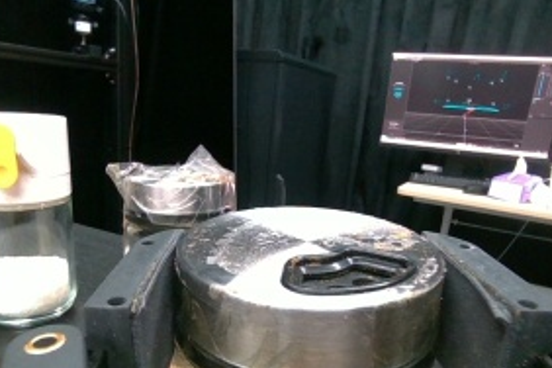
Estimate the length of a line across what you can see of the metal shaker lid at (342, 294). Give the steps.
Actual size ≈ 4.5 cm
Edge pixels: (184, 294), (439, 294)
Size in the image = 439 − 184 = 255 px
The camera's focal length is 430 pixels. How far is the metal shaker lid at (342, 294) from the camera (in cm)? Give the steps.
Distance from the camera = focal length × actual size ÷ size in the image = 430 × 4.5 ÷ 255 = 7.6 cm
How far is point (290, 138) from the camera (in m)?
1.670
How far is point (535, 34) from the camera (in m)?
1.634
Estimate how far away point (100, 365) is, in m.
0.066
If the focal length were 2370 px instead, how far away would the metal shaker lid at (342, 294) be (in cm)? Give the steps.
Distance from the camera = focal length × actual size ÷ size in the image = 2370 × 4.5 ÷ 255 = 41.8 cm
